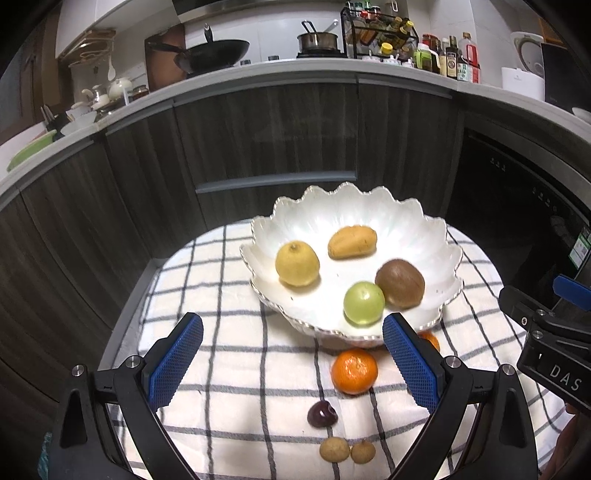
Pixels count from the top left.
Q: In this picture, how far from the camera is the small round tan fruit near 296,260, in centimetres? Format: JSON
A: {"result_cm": 26.2}
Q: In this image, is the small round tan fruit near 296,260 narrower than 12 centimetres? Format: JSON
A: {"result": true}
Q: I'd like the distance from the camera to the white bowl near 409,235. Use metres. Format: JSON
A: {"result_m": 0.329}
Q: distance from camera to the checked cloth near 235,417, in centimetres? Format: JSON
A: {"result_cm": 17.9}
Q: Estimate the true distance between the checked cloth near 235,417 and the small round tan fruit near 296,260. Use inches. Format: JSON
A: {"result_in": 7.4}
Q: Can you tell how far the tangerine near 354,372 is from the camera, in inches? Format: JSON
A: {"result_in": 7.2}
